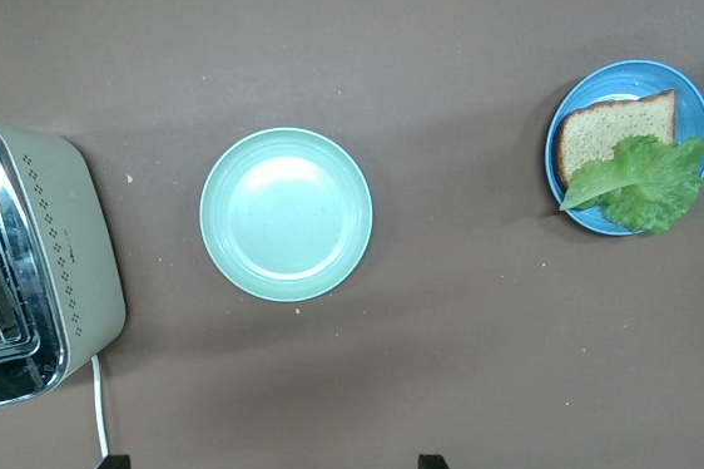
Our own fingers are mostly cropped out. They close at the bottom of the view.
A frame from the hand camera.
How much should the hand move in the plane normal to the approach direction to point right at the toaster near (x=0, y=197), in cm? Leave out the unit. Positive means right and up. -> -23.9, 11.0
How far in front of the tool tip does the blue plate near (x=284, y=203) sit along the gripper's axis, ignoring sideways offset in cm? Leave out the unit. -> 42.1
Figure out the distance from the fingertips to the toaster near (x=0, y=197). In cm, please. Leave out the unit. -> 35.4
